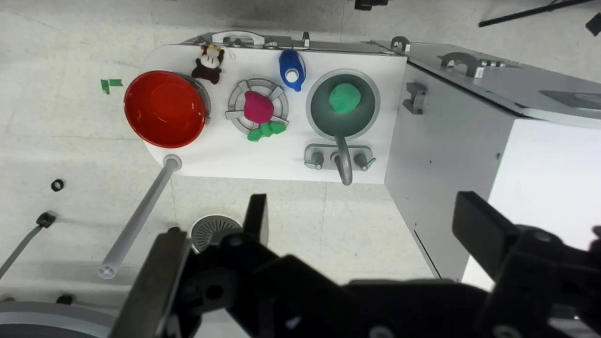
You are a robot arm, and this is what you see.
How wide is the pink toy located at (258, 107), for grasping purposes?
[A] 6.1 cm [B] 3.2 cm
Answer: [A] 6.1 cm
How wide does the hand have to open to take the green toy located at (345, 97)?
[A] 11.8 cm [B] 21.6 cm [C] 6.4 cm
Answer: [C] 6.4 cm
Estimate the real-world distance between the green toy located at (345, 97) and the blue bottle located at (292, 70).
[A] 13.4 cm [B] 6.8 cm
Answer: [A] 13.4 cm
What distance is there between the red bowl located at (165, 109) and the grey sink located at (312, 120)?
[A] 66.3 cm [B] 31.9 cm [C] 46.0 cm [D] 95.7 cm
Answer: [B] 31.9 cm
